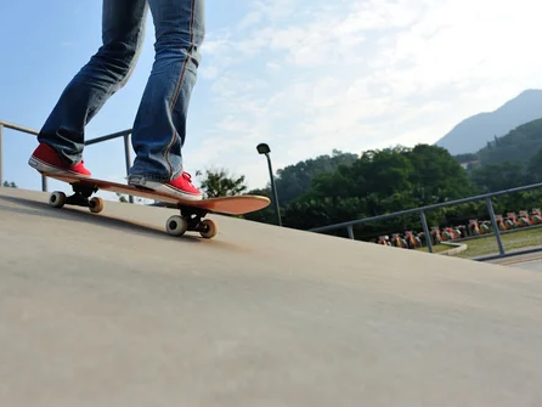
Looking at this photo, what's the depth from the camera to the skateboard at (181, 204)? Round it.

It's 167 cm away.

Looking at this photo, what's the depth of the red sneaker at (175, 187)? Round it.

It's 157 cm away.

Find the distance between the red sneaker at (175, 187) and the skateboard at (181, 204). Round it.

About 11 cm.

